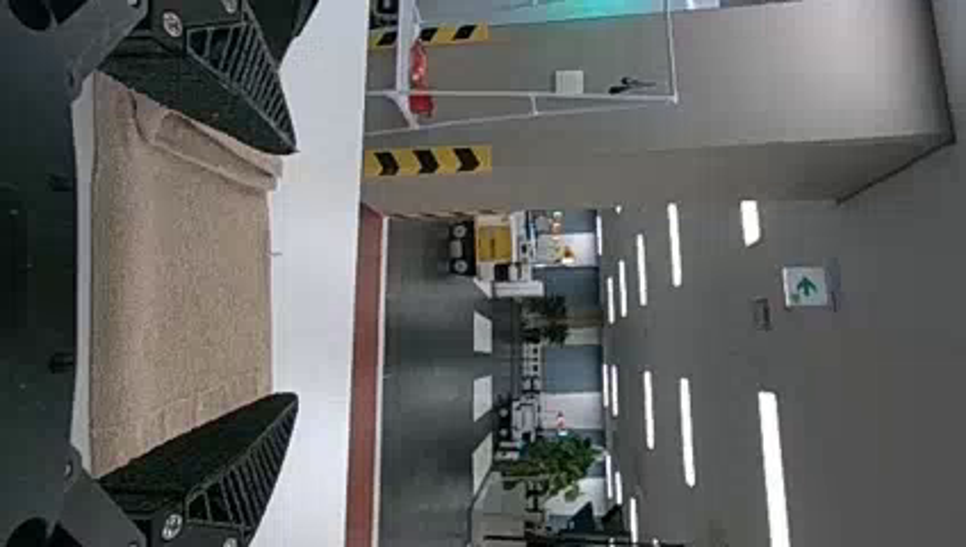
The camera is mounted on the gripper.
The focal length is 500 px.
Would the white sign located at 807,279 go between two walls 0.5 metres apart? Yes
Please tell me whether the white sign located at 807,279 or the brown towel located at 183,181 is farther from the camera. white sign
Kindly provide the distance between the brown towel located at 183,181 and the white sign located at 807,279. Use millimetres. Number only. 3250
